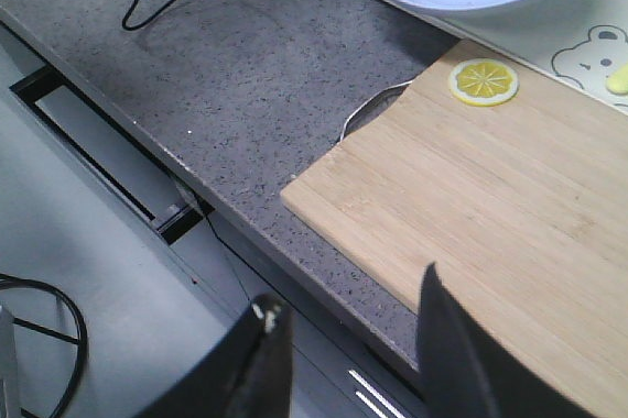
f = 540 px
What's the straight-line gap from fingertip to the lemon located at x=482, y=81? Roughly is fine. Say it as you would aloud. thirty-nine centimetres
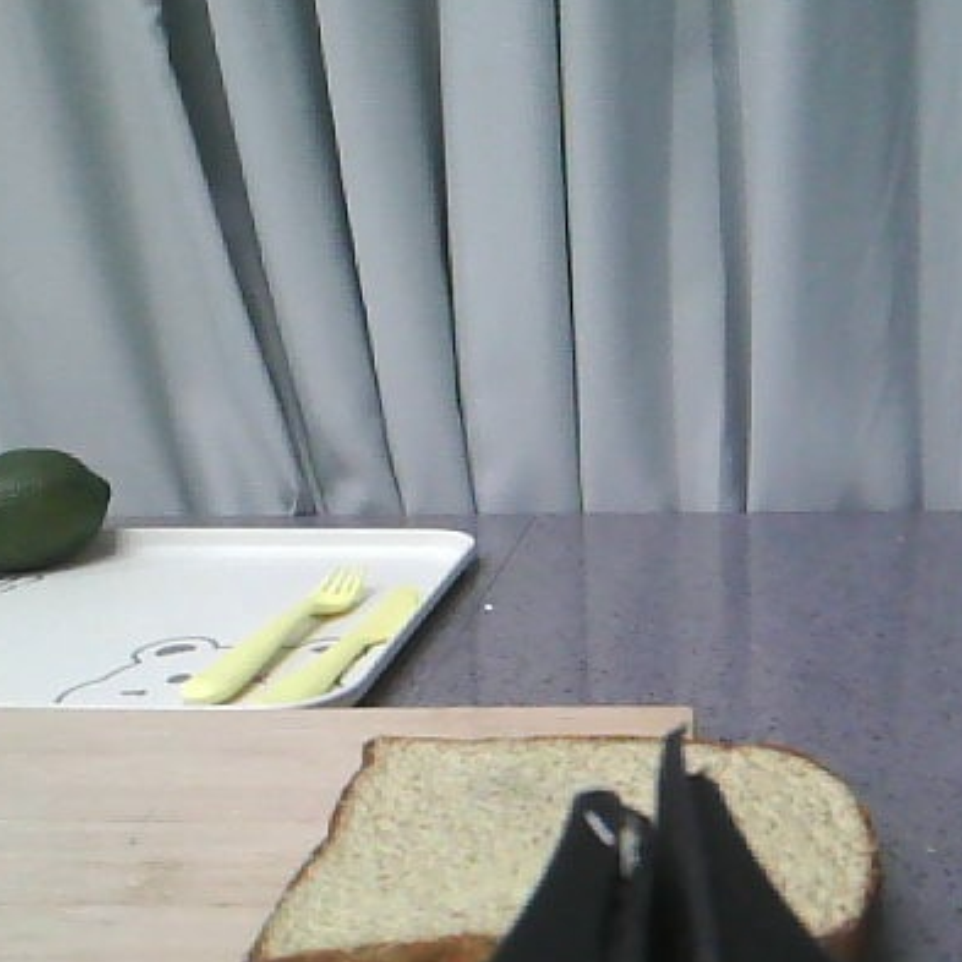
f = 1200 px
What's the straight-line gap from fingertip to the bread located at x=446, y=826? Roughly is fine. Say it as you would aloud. twenty-one centimetres
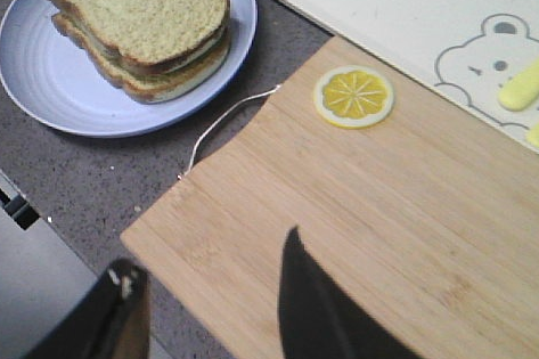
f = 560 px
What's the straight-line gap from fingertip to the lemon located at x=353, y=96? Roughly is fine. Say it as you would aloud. thirty-three centimetres
